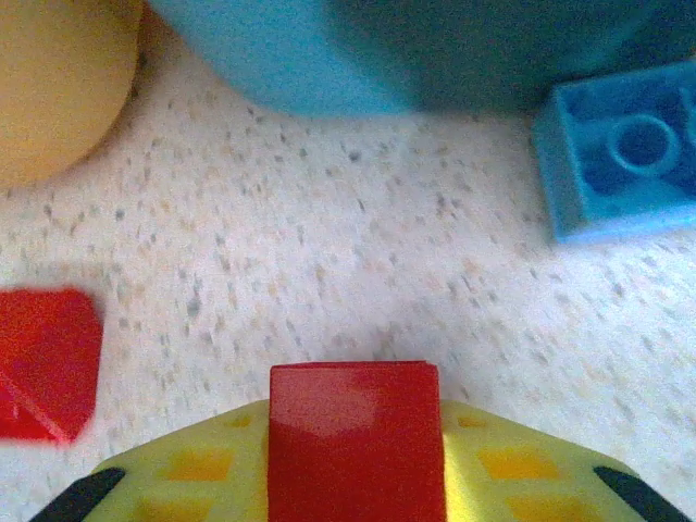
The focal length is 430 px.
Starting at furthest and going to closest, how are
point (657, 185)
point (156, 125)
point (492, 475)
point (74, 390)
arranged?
point (156, 125)
point (74, 390)
point (657, 185)
point (492, 475)

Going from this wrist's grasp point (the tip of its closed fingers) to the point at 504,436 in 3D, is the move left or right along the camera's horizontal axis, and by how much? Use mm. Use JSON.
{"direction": "right", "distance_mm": 25}

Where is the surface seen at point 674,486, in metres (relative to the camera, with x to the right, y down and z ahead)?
(0.074, 0.051, 0.097)

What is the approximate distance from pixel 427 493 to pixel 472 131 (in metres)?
0.091

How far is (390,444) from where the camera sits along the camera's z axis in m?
0.075

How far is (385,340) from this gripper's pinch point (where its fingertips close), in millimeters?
25

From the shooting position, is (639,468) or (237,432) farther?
(639,468)

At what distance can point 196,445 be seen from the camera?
0.232 feet

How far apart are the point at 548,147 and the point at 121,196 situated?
122 mm

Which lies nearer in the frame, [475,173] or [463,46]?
[463,46]

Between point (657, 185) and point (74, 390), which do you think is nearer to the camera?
point (657, 185)

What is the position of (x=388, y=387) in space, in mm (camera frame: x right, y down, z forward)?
(7, 22, 77)

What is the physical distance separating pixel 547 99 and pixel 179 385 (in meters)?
0.119

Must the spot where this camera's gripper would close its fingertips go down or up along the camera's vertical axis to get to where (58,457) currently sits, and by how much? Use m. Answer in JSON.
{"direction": "down", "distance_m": 0.020}

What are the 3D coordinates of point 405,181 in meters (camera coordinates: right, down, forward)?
(0.015, -0.023, 0.118)

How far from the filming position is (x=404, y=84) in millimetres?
96

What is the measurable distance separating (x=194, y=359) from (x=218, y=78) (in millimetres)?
86

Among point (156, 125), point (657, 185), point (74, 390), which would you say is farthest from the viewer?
point (156, 125)

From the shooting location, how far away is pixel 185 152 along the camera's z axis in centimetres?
13.0

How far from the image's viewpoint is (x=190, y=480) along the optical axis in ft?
0.236

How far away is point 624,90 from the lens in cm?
9.0

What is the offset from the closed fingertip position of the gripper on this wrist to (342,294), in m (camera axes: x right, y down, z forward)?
(-0.003, -0.027, 0.022)

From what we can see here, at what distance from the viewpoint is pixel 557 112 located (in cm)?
9.3

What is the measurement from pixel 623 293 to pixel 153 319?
0.126 metres

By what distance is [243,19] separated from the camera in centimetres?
7.1

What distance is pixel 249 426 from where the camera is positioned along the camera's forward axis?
0.255 ft

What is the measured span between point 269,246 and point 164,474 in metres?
0.068
